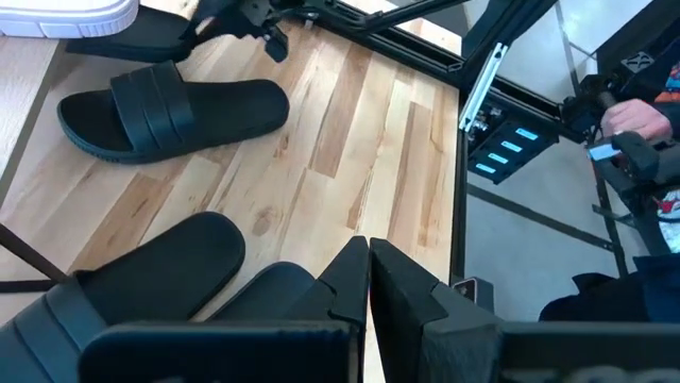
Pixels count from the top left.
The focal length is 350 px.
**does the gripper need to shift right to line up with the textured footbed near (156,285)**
nope

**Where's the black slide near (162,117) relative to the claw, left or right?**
Left, I think.

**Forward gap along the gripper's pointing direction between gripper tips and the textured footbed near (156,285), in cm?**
About 16.5 cm, forward only.

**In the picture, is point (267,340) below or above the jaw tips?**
In the picture, point (267,340) is below the jaw tips.

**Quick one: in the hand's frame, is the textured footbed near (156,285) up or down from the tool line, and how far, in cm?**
Shift 12.8 cm down.

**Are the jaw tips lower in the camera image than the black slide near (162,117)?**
Yep.

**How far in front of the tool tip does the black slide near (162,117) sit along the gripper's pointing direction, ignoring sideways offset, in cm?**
Approximately 28.9 cm.

